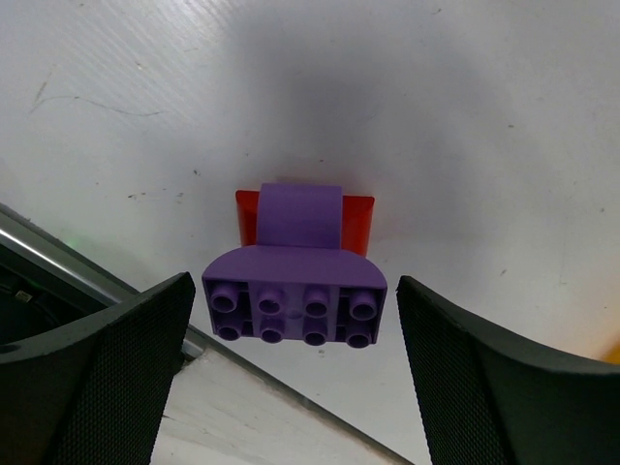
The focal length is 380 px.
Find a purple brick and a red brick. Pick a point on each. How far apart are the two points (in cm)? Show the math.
Purple brick: at (296, 285), depth ≈ 12.7 cm
Red brick: at (359, 218), depth ≈ 17.0 cm
Difference across the image ≈ 3.6 cm
Depth difference = 17.0 − 12.7 = 4.3 cm
Straight-line distance = √(difference across the image² + depth difference²) = √(3.6² + 4.3²) = 5.6 cm
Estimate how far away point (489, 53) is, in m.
0.13
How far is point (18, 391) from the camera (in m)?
0.06
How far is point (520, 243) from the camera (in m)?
0.18
